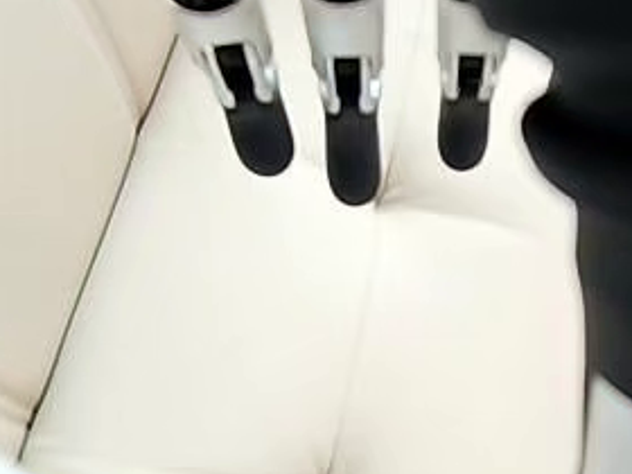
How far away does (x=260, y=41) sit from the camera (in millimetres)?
145

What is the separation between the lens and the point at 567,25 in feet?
0.187

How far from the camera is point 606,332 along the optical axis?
68mm

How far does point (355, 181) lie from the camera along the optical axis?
184 millimetres
